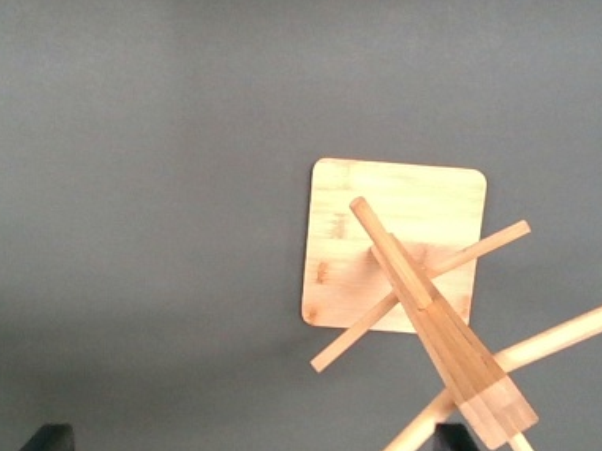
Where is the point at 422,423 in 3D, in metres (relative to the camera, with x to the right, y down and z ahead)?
(0.054, 0.089, 0.275)

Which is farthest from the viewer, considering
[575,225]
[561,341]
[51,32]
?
[575,225]

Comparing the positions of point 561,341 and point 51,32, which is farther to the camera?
point 51,32

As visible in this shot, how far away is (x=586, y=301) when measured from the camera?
0.604m

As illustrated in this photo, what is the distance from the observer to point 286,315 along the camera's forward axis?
60.2cm

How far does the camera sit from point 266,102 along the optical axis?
1.865 ft

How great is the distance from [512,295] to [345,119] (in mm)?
237

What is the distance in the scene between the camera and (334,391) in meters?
0.616

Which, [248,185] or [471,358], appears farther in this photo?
[248,185]

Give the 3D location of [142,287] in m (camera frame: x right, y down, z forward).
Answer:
(-0.155, 0.060, 0.595)

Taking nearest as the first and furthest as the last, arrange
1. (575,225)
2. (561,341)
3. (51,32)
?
(561,341), (51,32), (575,225)

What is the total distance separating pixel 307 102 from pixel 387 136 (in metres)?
0.082

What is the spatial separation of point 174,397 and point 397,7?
17.08 inches

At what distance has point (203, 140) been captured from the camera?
0.573 m

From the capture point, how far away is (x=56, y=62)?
0.560 meters

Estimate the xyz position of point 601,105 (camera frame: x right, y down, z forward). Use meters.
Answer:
(0.278, -0.111, 0.573)

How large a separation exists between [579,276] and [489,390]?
1.313 ft

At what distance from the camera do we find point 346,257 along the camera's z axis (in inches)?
22.84

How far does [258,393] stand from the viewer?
615 millimetres

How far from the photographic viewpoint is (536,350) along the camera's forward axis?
0.274 metres

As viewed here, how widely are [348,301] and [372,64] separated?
8.81 inches

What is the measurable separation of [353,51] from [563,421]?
1.391 ft
